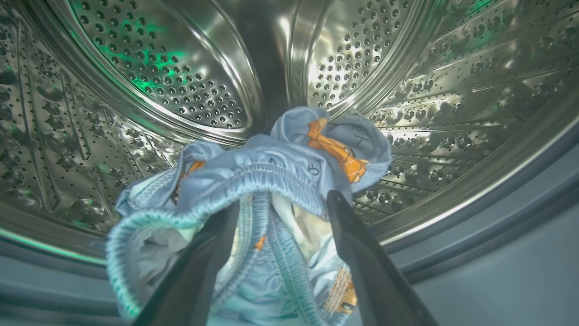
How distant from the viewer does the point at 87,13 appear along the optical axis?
0.26m

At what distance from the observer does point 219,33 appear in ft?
0.99

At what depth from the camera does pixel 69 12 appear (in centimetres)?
24.9

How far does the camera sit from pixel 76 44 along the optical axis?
26.4 cm

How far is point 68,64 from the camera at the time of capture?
0.844 feet

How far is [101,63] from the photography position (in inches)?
11.19

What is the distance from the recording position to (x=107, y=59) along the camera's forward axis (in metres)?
0.29
